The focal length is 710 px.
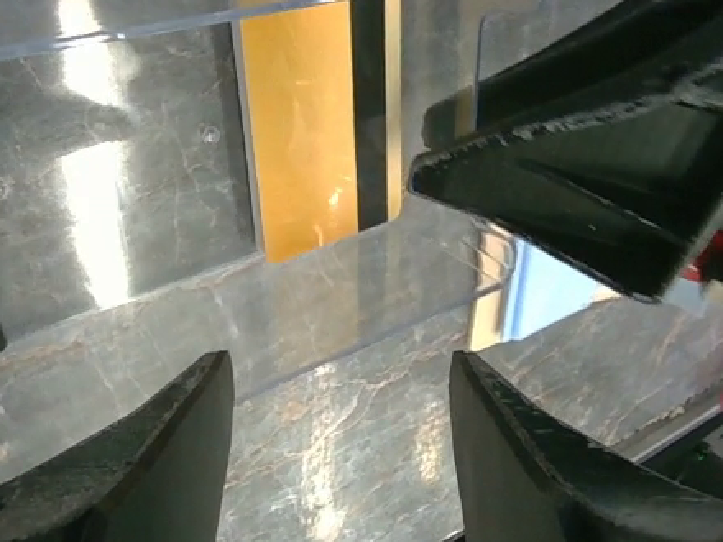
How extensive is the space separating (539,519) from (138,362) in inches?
6.83

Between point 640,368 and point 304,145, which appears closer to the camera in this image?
point 304,145

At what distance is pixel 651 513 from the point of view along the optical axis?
0.069 metres

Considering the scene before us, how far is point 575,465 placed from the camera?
3.42 inches

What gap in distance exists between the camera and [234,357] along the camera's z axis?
25.1 cm

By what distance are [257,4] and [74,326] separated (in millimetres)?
106

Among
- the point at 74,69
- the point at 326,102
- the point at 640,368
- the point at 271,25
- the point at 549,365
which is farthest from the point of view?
the point at 640,368

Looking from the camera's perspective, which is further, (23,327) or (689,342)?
(689,342)

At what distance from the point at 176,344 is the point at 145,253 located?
0.118 ft

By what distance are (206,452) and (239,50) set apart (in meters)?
0.129

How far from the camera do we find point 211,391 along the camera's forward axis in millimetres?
120

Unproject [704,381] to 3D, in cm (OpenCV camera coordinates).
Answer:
(26.0, 8.5, 54.3)

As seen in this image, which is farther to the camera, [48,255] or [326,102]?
[326,102]

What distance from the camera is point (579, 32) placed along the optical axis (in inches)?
8.11

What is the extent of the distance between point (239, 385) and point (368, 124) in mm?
104

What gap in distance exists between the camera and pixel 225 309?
0.786 feet

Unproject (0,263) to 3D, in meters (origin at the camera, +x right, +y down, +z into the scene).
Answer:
(-0.096, -0.002, 0.188)

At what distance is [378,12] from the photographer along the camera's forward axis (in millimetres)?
225

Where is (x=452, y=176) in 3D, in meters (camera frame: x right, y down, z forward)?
(0.026, -0.027, 0.205)

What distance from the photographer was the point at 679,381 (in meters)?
0.512

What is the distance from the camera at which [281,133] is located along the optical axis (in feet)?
0.732

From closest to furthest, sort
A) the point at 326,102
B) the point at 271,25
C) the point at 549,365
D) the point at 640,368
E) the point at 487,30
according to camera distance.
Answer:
the point at 271,25 < the point at 326,102 < the point at 487,30 < the point at 549,365 < the point at 640,368
